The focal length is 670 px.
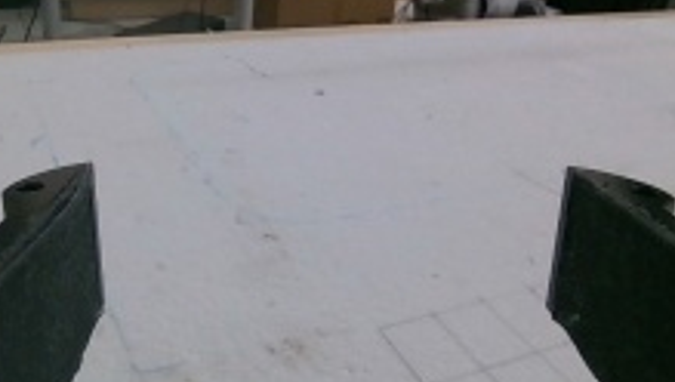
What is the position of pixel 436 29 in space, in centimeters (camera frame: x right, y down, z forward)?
(7.1, -11.9, 49.9)

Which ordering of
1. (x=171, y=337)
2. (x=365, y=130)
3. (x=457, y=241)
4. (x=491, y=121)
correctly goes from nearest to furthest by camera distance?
(x=171, y=337) < (x=457, y=241) < (x=365, y=130) < (x=491, y=121)

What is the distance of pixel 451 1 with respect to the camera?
262.8 centimetres

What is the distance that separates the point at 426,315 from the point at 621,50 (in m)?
0.367

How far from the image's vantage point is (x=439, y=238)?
251mm

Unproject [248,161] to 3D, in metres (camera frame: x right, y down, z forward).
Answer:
(-0.038, -0.013, 0.283)

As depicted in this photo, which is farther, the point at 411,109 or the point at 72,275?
the point at 411,109

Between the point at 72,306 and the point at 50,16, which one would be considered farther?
the point at 50,16

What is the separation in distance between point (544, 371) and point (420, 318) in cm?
3.7

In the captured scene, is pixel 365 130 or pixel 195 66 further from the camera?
pixel 195 66

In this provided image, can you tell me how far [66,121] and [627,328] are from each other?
0.871 ft

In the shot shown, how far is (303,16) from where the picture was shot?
2504 millimetres

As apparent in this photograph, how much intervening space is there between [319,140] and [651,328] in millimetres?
234

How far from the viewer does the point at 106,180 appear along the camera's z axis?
25.6cm

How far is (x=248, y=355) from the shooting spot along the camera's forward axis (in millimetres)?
185

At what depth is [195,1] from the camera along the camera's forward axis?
2.355 metres

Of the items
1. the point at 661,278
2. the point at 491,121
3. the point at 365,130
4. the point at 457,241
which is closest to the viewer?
the point at 661,278

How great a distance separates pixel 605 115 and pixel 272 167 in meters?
0.202

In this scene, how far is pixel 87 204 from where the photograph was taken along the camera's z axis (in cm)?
9.5

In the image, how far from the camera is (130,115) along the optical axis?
308 mm

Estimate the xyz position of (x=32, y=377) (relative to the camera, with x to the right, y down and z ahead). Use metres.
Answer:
(-0.035, 0.021, 0.074)

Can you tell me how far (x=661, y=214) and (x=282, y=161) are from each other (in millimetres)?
209

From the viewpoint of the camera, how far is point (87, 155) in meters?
0.271
